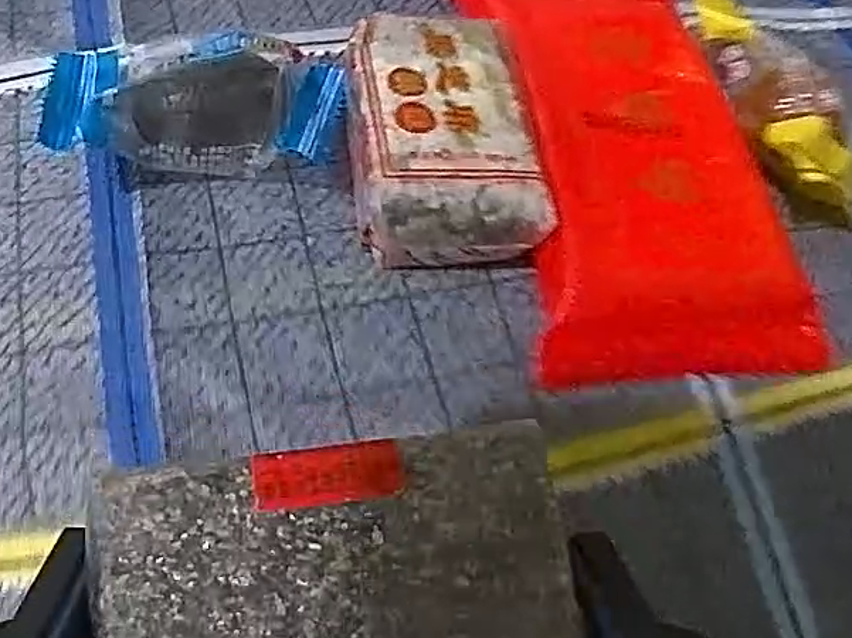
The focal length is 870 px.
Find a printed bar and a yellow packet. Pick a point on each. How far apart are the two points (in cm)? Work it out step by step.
Printed bar: at (444, 142), depth ~ 14.7 cm
Yellow packet: at (784, 99), depth ~ 16.4 cm
Difference in the image plane ~ 7.8 cm
Depth difference = 16.4 - 14.7 = 1.7 cm
Straight-line distance = sqrt(difference in the image plane**2 + depth difference**2) = sqrt(7.8**2 + 1.7**2) = 8.0 cm
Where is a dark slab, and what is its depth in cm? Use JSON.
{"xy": [331, 581], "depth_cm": 9.6}
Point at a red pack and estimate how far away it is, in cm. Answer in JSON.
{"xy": [657, 185], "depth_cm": 15.8}
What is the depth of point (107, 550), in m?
0.10
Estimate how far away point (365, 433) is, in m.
0.14
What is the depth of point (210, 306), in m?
0.15
